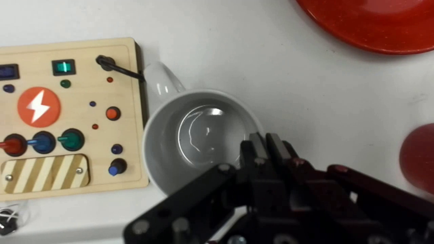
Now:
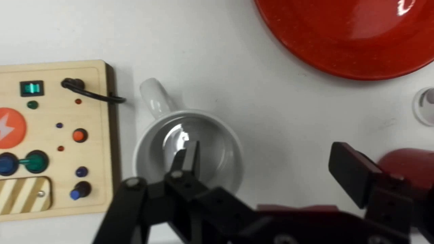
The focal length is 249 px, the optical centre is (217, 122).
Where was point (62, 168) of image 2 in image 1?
[98, 146]
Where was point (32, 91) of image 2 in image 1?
[64, 70]
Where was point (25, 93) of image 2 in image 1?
[57, 71]
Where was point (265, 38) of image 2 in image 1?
[294, 12]
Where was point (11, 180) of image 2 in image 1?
[49, 157]
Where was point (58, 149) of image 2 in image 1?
[92, 127]
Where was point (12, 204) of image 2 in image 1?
[52, 180]
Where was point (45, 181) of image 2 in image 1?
[82, 158]
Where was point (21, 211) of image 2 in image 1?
[62, 187]
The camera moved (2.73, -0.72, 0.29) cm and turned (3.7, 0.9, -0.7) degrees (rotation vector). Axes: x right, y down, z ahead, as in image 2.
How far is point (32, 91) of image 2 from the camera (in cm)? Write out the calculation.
Same point in image 1: (64, 70)
Lens distortion: small
With the camera's turn undone = (64, 70) rotated by (-3.7, -0.9, 0.7) degrees = (61, 84)
Shift in x = 61 − 32 = 29 px
Pixels from centre = 61 − 217 = -156 px
Depth = (focal length × move right − pixels from centre × move ahead) / shift = (249 × 2.73 − (-156) × 0.29) / 29 = (679.77 − (-45.24)) / 29 = 725.01 / 29 = 25.0 cm
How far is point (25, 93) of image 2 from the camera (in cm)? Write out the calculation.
Same point in image 1: (57, 71)
Lens distortion: small
With the camera's turn undone = (57, 71) rotated by (-3.7, -0.9, 0.7) degrees = (54, 85)
Shift in x = 54 − 25 = 29 px
Pixels from centre = 54 − 217 = -163 px
Depth = (focal length × move right − pixels from centre × move ahead) / shift = (249 × 2.73 − (-163) × 0.29) / 29 = (679.77 − (-47.27)) / 29 = 727.04 / 29 = 25.1 cm
